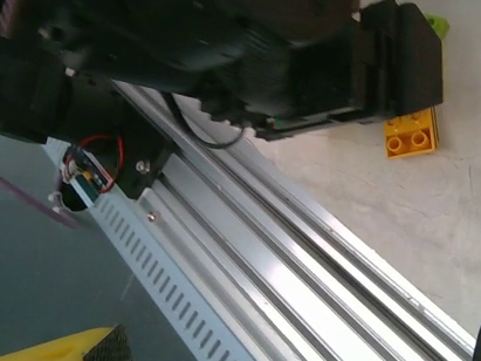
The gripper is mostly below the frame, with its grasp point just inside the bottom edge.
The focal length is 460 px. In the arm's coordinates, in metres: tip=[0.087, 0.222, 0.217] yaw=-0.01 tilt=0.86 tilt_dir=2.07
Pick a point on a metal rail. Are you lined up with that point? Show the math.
Metal rail: pixel (311, 281)
Spot straight below the gripper: (474, 316)
Error right in the picture ≈ -0.110 m
Error up in the picture ≈ 0.023 m
Picture right, in the arm's axes = (cos(yaw), sin(yaw)) = (cos(-0.01), sin(-0.01)) = (1.000, -0.010)
Picture up, in the arm's axes = (-sin(yaw), cos(yaw)) = (0.010, 1.000)
Move = error right · picture right + error up · picture up = -0.110 · (1.000, -0.010) + 0.023 · (0.010, 1.000) = (-0.110, 0.024) m
Target = tip + move = (0.087, 0.222) + (-0.110, 0.024) = (-0.023, 0.246) m
Distance to move = √((-0.110)² + 0.024²) = 0.113 m
Lined up (within 0.02 m)? 0.113 ≥ 0.02, so no
